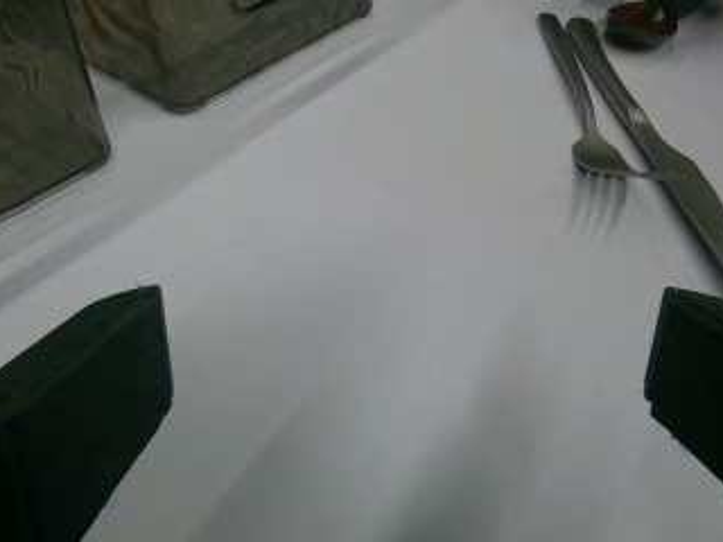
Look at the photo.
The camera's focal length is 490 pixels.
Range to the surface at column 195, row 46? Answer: 19.1 centimetres
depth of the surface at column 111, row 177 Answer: 17.8 centimetres
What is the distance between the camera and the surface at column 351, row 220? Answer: 17.6 centimetres
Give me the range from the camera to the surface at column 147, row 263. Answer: 15.5 centimetres
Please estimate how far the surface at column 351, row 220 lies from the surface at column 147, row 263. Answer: 6.9 centimetres
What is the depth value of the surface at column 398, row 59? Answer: 25.3 centimetres
